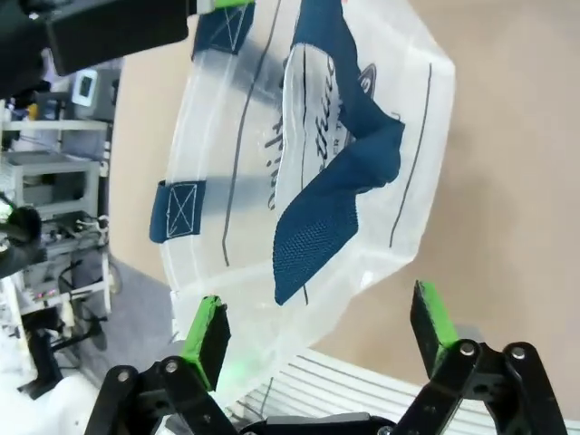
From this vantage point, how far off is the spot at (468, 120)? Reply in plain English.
The camera sees the spot at (468, 120) at a depth of 344 mm.
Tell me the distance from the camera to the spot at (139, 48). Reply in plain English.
Seen from the camera, the spot at (139, 48) lies at a depth of 115 mm.
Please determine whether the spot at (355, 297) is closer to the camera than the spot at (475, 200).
No.
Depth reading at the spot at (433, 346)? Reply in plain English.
Looking through the camera, the spot at (433, 346) is about 98 mm away.
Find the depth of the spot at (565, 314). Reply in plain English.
The image puts the spot at (565, 314) at a depth of 301 mm.
